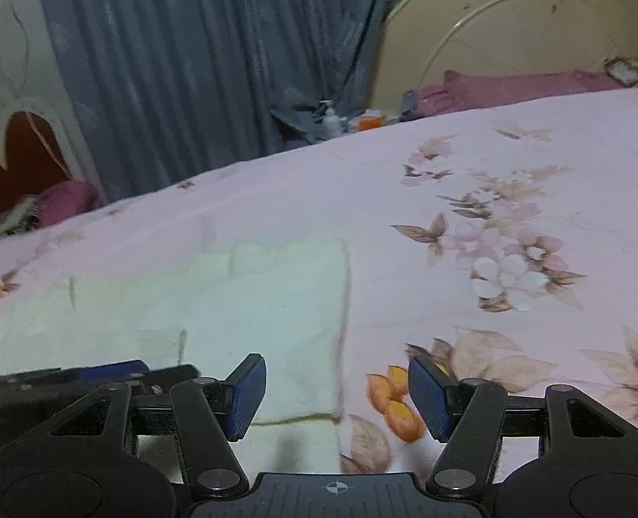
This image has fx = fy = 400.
Q: What's the z-distance of the sheet at pixel (552, 196) from the camera?
A: About 34.5 cm
Q: Check if pixel (401, 67) is closer to camera than pixel (346, 152).
A: Nope
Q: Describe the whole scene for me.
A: A bed with a pale pink floral sheet fills most of the view, with pale cloth lying on it at the left and black gripper parts with blue pads along the bottom edge. Behind the bed are a grey-blue curtain, a white pump bottle, a cream headboard and a pink pillow.
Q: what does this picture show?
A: It shows a gripper's view over a floral-sheeted bed with pale cloth on it and a curtain behind.
Q: How far into the scene is the cream headboard at pixel (527, 19), counting from the camera?
A: About 131.9 cm
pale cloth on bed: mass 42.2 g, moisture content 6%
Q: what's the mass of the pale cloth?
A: The pale cloth's mass is 42.2 g.
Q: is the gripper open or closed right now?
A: The gripper is open.
